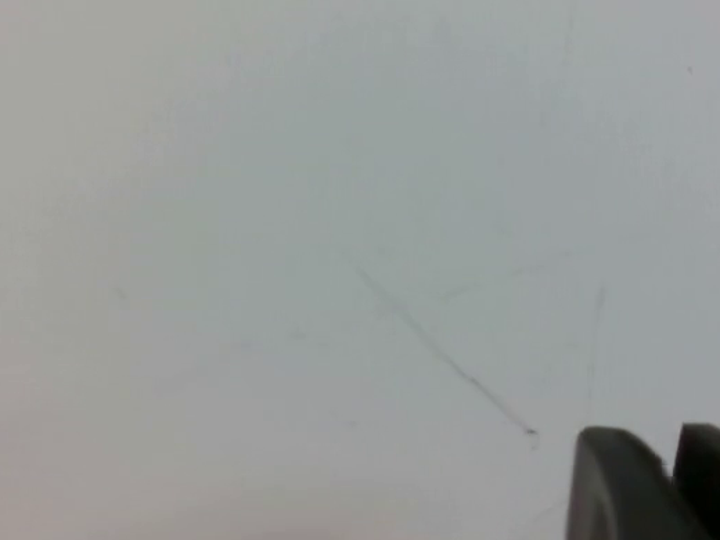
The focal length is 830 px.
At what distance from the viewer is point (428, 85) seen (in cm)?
26.3

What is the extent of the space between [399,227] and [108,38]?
0.111 meters

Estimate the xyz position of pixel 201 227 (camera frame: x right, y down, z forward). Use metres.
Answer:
(-0.044, -0.012, 0.231)

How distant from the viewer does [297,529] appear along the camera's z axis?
0.941 feet

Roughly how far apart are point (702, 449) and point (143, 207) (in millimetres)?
159

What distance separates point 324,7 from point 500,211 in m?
0.101

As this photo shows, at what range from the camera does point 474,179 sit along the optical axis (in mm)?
287

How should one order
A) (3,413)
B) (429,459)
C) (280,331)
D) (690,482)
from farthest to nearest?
(429,459) → (280,331) → (3,413) → (690,482)

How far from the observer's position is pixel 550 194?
0.308 meters

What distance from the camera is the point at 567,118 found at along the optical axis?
11.67 inches

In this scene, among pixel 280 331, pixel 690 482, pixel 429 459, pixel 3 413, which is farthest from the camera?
pixel 429 459

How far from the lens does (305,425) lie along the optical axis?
0.276 m

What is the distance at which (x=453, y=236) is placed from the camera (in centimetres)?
29.2

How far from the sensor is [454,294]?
0.299 meters

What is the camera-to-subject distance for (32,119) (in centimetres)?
20.6

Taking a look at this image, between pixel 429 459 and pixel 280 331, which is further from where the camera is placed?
pixel 429 459

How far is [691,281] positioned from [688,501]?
26.7cm

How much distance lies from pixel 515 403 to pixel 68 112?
0.200 metres

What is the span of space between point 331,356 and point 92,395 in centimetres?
8.2

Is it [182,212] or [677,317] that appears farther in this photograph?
[677,317]

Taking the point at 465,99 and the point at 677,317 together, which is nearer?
the point at 465,99

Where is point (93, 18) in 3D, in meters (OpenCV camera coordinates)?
(-0.066, -0.063, 0.208)

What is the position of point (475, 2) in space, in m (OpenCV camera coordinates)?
(0.036, -0.083, 0.262)
